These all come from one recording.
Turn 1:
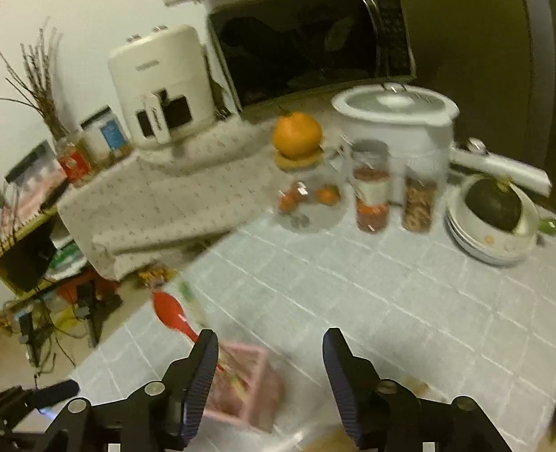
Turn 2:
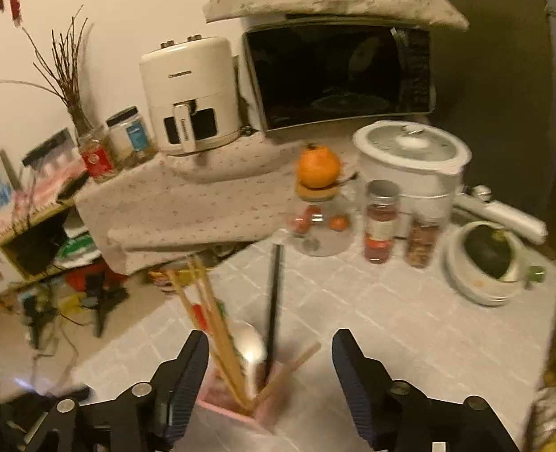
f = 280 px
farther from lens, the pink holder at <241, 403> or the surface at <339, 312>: the surface at <339, 312>
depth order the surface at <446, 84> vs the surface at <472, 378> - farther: the surface at <446, 84>
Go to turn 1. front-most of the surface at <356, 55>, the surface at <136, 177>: the surface at <356, 55>
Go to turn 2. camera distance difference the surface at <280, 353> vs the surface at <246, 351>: 4 inches
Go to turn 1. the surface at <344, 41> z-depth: 20 inches
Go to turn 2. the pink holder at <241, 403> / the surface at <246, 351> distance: 3 inches
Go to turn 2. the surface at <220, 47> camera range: 22 inches
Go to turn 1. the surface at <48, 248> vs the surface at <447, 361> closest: the surface at <447, 361>
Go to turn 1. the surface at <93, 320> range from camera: 28 inches
